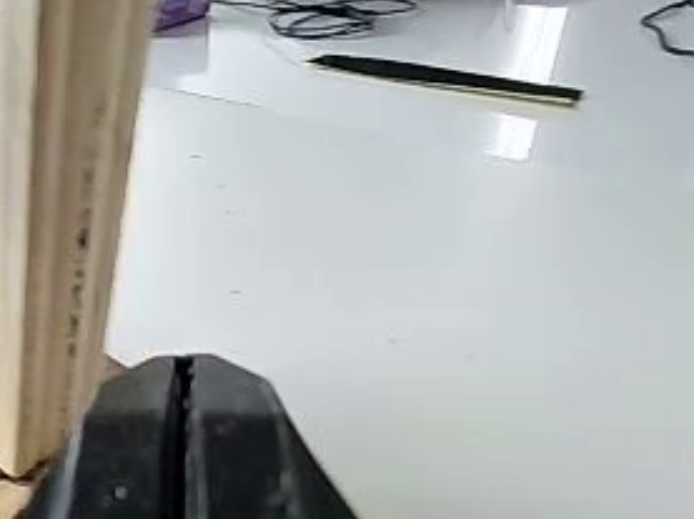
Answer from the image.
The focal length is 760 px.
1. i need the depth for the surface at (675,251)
about 0.44 m
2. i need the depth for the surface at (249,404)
about 0.08 m
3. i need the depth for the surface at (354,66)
about 0.69 m
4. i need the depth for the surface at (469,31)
about 0.78 m
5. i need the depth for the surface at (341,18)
about 0.81 m
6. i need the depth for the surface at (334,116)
about 0.59 m
